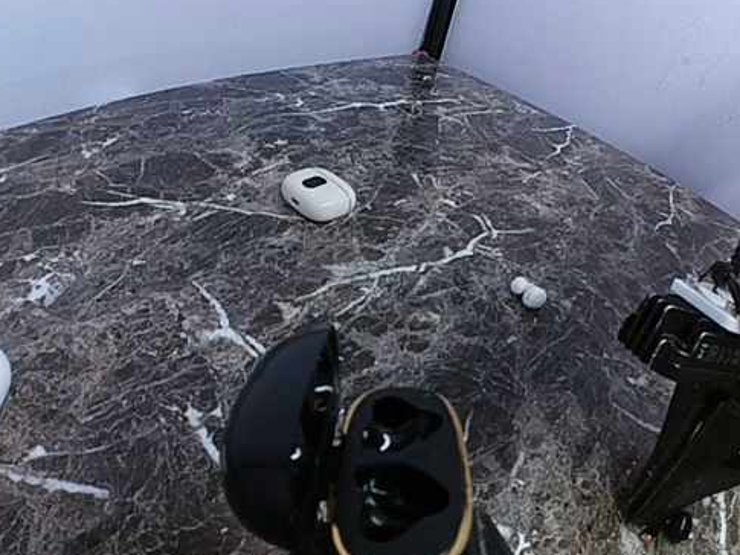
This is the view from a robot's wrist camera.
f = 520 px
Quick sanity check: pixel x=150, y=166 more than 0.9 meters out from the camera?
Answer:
No.
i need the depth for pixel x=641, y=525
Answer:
About 22.7 centimeters.
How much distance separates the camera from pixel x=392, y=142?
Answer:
About 51.5 centimeters.
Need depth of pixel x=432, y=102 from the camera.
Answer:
About 64.3 centimeters.
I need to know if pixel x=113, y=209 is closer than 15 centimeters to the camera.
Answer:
No.
